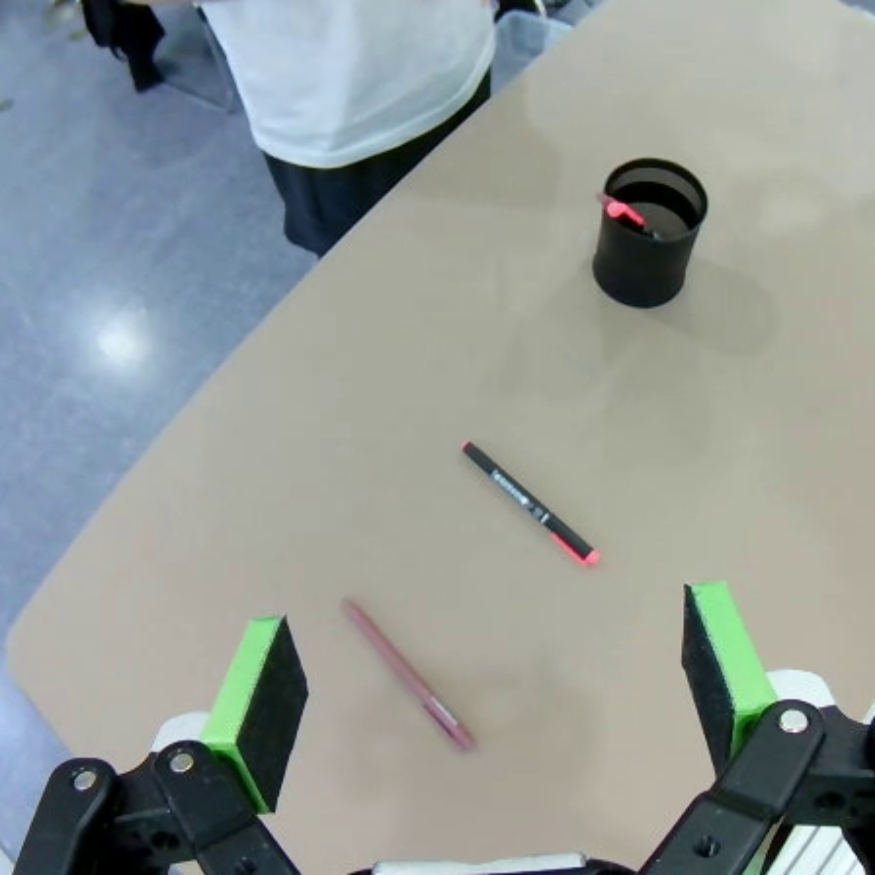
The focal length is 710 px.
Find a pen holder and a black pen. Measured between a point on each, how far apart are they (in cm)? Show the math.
Pen holder: at (643, 258), depth ≈ 53.4 cm
Black pen: at (561, 532), depth ≈ 52.0 cm
Offset in the image plane ≈ 21.9 cm
Depth offset = 53.4 − 52.0 = 1.4 cm
Distance = √(offset in the image plane² + depth offset²) = √(21.9² + 1.4²) = 21.9 cm
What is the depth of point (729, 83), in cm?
69.7
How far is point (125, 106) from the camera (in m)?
2.089
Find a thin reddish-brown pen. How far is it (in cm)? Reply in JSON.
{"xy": [395, 661], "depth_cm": 49.5}
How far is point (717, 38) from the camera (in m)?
0.727
